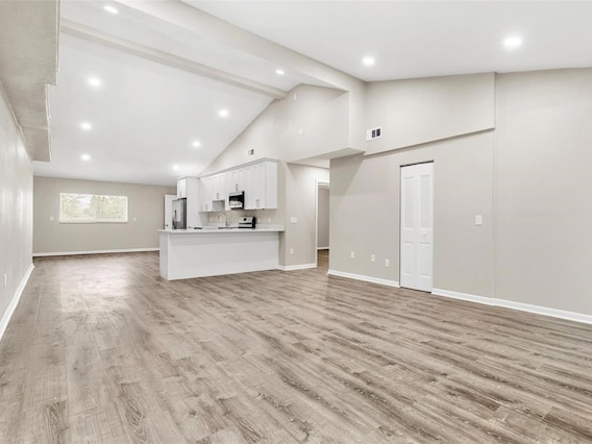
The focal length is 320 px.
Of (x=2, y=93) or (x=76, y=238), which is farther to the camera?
(x=76, y=238)

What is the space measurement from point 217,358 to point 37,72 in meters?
2.63

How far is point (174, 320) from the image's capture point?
3526mm

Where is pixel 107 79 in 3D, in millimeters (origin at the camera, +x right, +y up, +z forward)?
(-3436, 2609, 6071)

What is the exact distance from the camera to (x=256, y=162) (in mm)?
7374

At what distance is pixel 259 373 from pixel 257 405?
0.40 m

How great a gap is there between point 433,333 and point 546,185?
2.26m

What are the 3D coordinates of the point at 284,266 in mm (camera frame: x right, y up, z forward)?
(-247, -960, 6988)

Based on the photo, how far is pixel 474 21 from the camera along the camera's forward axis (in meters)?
2.98

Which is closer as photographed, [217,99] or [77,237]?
[217,99]

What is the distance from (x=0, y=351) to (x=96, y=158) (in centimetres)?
764

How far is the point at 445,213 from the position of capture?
4.57 metres

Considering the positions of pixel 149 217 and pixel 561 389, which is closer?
pixel 561 389

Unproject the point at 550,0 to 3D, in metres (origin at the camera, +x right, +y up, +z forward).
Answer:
(2.03, 1.76, 2.47)

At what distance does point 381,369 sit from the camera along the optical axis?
2.31 metres

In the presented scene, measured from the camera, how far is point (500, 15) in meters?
2.79

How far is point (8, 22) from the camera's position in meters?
1.96

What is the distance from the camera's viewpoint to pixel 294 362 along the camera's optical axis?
8.04 feet

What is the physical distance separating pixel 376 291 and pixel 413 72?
3.30 meters

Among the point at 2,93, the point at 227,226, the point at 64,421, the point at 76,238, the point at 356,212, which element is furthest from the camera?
the point at 76,238

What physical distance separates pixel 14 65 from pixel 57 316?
102 inches

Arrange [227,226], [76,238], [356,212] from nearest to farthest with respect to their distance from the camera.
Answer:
1. [356,212]
2. [227,226]
3. [76,238]

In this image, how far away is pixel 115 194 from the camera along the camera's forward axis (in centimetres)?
1128
